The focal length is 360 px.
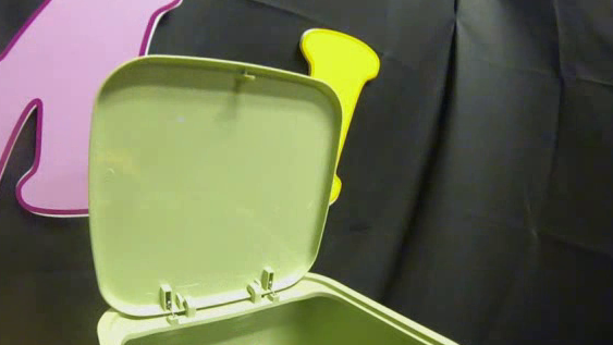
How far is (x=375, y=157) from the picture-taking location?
608 mm

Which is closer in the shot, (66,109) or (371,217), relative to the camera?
(66,109)

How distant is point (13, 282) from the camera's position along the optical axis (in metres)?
0.273

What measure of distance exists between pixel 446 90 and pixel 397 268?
1.571 ft

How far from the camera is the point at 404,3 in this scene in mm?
589

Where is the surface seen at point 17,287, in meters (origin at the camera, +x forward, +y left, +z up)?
(0.278, 0.330, -0.139)

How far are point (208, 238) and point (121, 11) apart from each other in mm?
284

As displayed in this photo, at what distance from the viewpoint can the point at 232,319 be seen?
25.4cm

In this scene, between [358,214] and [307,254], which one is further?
[358,214]

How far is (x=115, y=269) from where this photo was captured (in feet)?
0.655

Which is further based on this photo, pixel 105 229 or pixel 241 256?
pixel 241 256

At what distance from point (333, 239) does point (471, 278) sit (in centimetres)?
34.4

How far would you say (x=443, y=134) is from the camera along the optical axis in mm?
736

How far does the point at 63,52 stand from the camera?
0.876ft

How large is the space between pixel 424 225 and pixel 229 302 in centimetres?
60.1

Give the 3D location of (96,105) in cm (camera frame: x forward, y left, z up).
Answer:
(17.7, 12.1, 5.0)

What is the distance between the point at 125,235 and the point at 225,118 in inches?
4.47

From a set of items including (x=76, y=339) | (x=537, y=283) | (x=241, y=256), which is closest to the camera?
(x=241, y=256)

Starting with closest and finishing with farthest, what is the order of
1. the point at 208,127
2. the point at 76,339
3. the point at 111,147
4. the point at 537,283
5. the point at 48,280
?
1. the point at 111,147
2. the point at 208,127
3. the point at 48,280
4. the point at 76,339
5. the point at 537,283

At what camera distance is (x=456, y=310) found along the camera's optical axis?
0.672 metres

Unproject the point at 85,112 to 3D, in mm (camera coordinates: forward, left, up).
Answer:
(298, 218, 77)

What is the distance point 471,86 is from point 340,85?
1.194ft

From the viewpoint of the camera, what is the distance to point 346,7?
1.635 ft
